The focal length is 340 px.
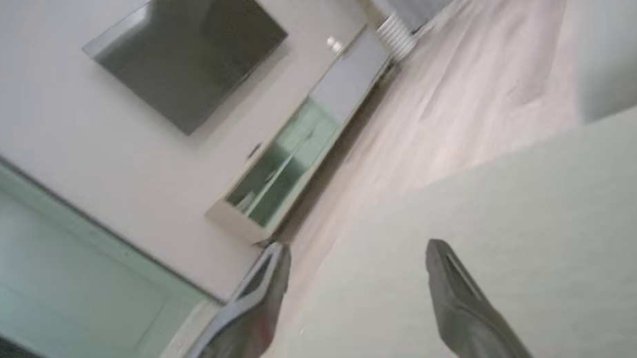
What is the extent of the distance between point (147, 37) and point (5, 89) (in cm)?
81.8

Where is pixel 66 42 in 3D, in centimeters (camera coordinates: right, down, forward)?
(-144.7, -78.3, 216.6)

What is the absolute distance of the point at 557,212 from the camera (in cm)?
25.4

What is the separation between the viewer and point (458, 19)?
2.809m

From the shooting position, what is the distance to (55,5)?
2.183 meters

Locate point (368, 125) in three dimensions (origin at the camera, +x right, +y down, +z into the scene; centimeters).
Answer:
(39.4, -41.9, 271.2)

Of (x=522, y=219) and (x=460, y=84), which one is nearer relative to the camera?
(x=522, y=219)

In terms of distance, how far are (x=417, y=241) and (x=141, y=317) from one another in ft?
9.502

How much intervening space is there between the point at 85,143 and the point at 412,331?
7.575ft

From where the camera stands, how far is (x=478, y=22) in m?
2.274

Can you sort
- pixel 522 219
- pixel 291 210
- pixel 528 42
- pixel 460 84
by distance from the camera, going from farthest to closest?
pixel 291 210
pixel 460 84
pixel 528 42
pixel 522 219

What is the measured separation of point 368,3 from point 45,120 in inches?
107.87

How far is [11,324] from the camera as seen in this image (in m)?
2.305

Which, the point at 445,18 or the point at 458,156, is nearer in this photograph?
the point at 458,156

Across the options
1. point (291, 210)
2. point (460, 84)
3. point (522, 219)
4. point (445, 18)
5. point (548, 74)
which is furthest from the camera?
point (445, 18)

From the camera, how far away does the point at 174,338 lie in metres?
2.699

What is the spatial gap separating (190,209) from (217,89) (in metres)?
0.848

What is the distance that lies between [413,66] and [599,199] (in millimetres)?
2848

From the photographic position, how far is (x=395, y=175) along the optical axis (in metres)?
1.612

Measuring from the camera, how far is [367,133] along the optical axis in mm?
2563

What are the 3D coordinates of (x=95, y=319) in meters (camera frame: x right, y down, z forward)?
(-1.657, 1.040, 2.524)

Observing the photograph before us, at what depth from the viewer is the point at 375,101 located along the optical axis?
3.085m

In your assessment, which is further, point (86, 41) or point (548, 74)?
point (86, 41)
